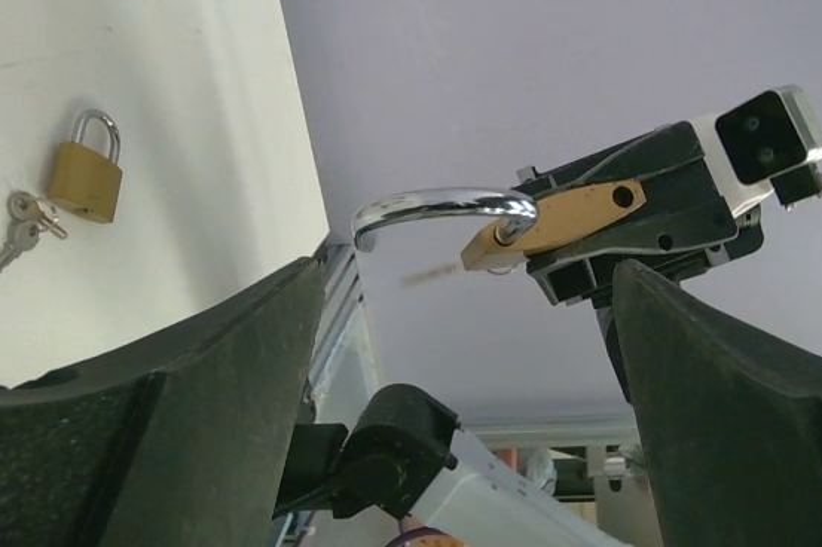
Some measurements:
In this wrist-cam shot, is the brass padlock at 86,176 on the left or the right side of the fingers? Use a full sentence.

The lateral correction needed for the brass padlock at 86,176 is to the left.

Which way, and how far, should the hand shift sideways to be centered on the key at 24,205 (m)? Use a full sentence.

The off-center distance of the key at 24,205 from the gripper centerline is 0.208 m left.

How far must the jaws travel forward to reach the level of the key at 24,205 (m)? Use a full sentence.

The gripper's remaining advance to be level with the key at 24,205 is 0.088 m.

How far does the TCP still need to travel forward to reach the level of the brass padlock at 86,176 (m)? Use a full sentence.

Projected onto the approach axis, the distance from the fingertips to the brass padlock at 86,176 comes to 0.116 m.

